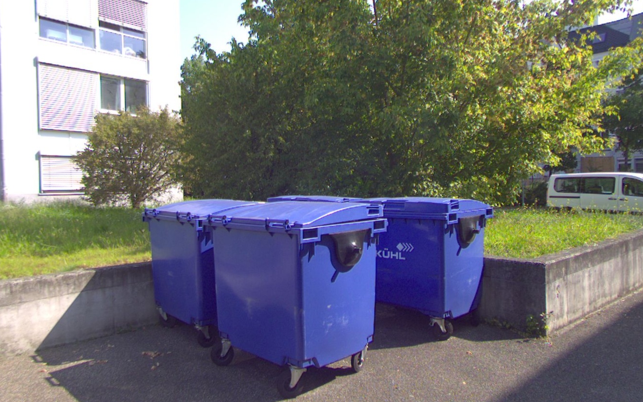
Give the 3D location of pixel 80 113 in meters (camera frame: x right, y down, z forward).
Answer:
(-8.76, -3.08, 16.61)

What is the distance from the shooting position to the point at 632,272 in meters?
6.99

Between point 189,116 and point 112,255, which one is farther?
point 189,116

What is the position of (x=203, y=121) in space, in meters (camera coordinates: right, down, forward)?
(-2.57, -1.67, 10.21)

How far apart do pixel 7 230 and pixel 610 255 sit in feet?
28.4

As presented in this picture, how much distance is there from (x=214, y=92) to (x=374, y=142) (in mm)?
3600

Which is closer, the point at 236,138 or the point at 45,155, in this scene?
the point at 236,138

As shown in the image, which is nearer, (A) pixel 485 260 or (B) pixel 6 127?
(A) pixel 485 260

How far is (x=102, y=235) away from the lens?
724 cm

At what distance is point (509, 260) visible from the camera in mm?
5140

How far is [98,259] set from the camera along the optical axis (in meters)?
5.34

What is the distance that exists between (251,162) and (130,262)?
16.9 ft

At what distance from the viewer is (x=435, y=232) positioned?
15.3 ft

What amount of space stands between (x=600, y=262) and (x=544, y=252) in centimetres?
109

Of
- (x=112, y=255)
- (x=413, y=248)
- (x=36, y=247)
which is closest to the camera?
(x=413, y=248)

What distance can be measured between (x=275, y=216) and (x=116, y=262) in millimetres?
2817

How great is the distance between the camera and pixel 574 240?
6232 millimetres

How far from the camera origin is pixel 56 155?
15927 millimetres

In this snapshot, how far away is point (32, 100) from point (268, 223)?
1554cm

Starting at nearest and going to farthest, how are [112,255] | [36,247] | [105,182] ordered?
1. [112,255]
2. [36,247]
3. [105,182]

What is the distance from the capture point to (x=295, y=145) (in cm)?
970

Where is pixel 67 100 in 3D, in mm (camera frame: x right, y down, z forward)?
(-9033, -3450, 16207)

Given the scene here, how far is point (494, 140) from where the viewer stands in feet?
32.3
